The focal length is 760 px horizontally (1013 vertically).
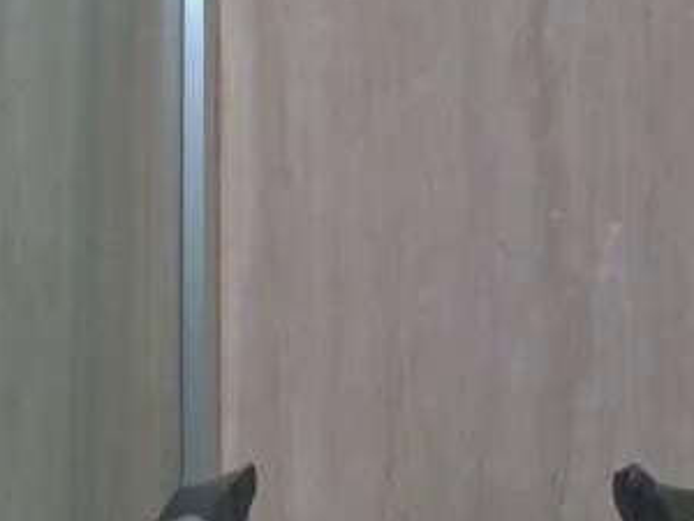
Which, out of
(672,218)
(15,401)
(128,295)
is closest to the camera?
(15,401)

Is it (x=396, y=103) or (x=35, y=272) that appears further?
(x=396, y=103)

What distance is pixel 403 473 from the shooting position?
2.548 feet

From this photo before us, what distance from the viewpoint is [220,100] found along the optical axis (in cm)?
84.2

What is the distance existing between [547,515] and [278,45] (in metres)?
0.473

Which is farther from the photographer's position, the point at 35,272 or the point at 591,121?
the point at 591,121

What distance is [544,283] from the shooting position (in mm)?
782

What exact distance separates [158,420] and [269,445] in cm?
11.8

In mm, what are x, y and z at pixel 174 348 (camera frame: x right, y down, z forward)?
(-173, 65, 774)

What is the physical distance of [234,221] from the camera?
827 mm

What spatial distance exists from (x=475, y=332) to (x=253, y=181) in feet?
0.881

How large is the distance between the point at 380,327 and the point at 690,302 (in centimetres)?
32.6

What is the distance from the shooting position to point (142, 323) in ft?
2.319

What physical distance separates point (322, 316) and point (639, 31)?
412 mm

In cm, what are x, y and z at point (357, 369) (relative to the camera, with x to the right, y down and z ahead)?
(1.0, 8.5, 79.5)

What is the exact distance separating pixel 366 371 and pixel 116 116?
1.020ft

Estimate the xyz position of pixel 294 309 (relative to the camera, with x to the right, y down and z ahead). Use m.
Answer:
(-0.056, 0.038, 0.810)

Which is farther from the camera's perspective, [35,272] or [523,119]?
[523,119]

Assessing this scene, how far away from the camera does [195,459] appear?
2.509 ft

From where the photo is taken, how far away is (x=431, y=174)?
0.807 meters

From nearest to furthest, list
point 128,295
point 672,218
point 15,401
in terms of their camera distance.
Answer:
point 15,401, point 128,295, point 672,218

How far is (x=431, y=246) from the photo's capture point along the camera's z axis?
2.623 feet

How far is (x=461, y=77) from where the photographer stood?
812mm
